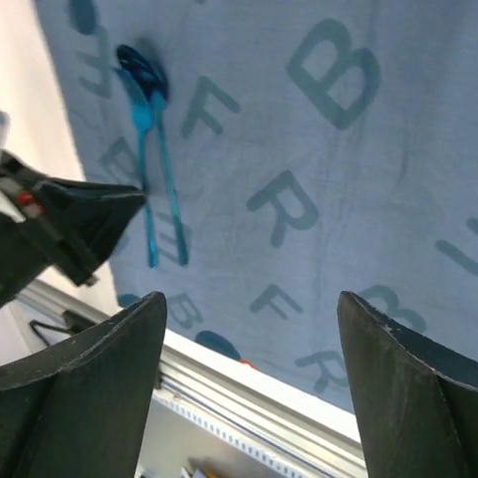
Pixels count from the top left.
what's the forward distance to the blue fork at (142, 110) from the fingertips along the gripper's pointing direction About 20.3 cm, forward only.
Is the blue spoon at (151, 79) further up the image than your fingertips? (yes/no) Yes.
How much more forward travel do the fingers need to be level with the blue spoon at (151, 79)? 20.2 cm in the pointing direction.
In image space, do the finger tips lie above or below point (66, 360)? In the image, the finger tips are above point (66, 360).
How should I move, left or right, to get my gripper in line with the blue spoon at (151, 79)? I'd say left.
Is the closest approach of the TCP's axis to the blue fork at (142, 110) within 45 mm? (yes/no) No.
